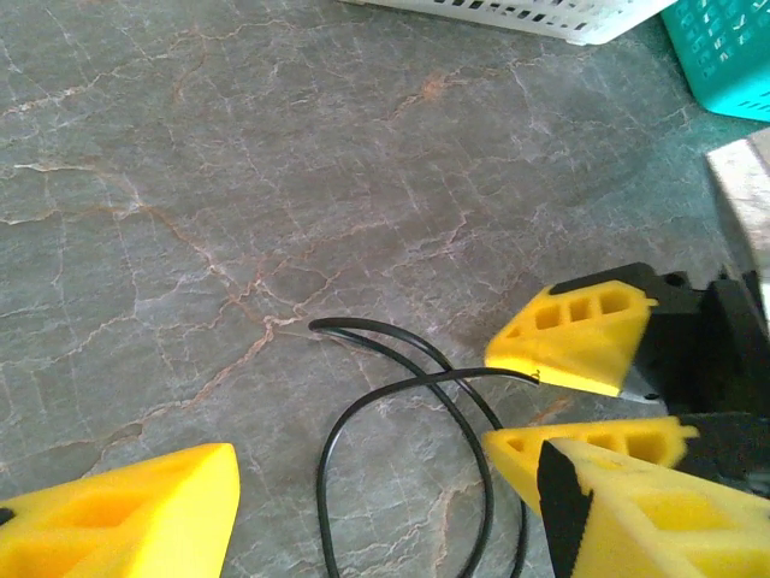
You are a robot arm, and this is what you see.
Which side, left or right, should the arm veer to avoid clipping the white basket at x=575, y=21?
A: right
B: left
B

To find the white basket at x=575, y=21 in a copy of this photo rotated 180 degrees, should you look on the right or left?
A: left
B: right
A

